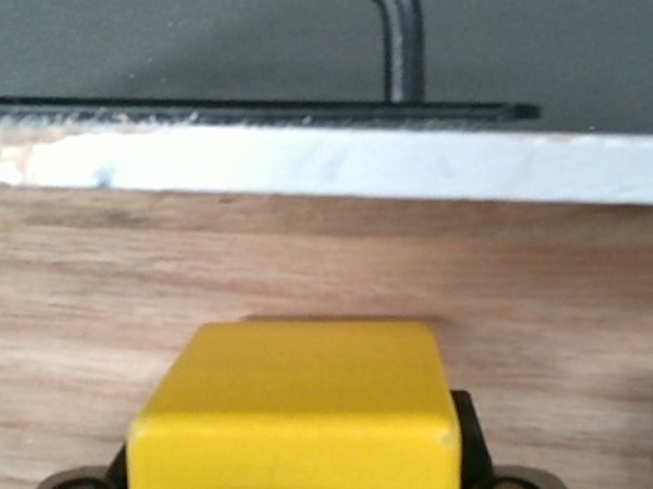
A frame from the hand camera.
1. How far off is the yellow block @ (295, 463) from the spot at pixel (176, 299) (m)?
0.076 meters
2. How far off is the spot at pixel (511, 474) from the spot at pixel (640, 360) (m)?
0.060 meters
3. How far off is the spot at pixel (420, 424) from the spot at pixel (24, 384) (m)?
0.112 meters
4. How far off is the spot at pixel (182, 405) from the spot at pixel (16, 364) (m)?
0.083 meters
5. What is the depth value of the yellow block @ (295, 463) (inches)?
4.2 inches
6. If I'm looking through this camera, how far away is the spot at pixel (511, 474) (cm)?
12.4 centimeters
